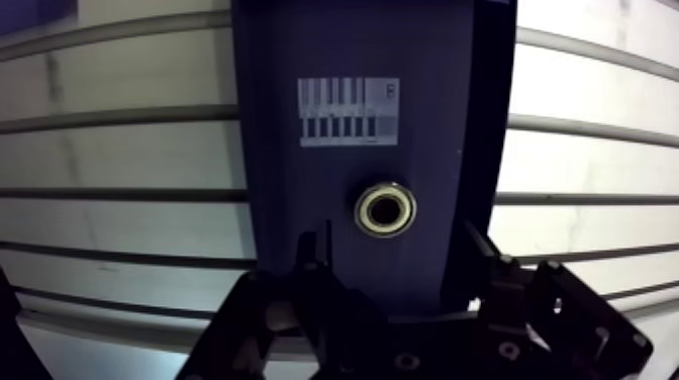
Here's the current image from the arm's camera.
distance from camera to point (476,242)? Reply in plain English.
149mm.
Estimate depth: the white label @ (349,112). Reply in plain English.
That's 192mm.
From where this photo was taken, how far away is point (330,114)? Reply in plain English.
192mm, roughly.
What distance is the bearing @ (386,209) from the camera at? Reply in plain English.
211mm.
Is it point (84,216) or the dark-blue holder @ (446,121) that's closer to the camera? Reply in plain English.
The dark-blue holder @ (446,121), by the look of it.
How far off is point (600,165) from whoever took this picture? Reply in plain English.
Close to 213mm.
